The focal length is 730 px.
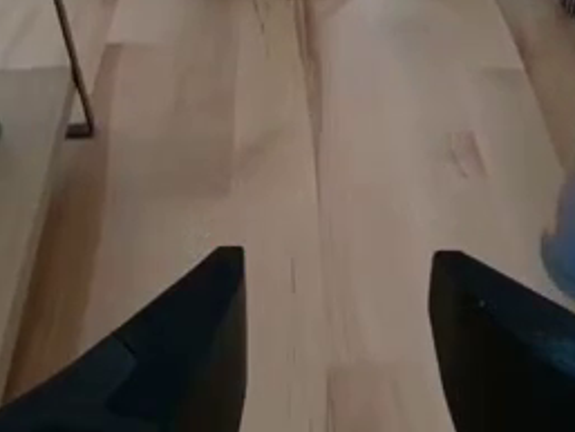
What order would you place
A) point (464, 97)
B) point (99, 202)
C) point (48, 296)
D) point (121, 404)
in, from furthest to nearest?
point (464, 97)
point (99, 202)
point (48, 296)
point (121, 404)

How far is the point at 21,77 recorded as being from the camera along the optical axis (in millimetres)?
387

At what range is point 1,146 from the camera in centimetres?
34.9

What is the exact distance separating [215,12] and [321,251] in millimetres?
234

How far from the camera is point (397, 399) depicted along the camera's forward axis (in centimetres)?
30.0

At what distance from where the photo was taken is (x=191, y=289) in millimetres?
89

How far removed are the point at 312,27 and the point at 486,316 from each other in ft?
1.408

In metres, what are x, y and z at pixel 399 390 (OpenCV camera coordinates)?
(0.046, 0.071, 0.303)

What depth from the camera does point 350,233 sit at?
14.26 inches

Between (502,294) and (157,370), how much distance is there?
0.143 feet

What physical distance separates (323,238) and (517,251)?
9.4 centimetres

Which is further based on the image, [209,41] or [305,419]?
[209,41]

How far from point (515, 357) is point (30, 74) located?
363 millimetres

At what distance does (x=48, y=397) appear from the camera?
0.209 ft

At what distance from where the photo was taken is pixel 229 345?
8.5 cm

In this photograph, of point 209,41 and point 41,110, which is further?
point 209,41

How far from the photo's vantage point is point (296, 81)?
0.451 m

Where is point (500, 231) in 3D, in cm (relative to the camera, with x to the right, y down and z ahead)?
(10.5, 0.7, 36.0)

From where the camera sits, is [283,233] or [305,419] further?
[283,233]

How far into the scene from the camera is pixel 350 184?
1.266 feet

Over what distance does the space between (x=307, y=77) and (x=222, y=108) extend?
0.059 metres

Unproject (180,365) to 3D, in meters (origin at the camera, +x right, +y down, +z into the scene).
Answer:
(-0.010, 0.014, 0.069)

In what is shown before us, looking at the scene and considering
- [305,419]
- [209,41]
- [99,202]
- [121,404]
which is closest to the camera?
[121,404]
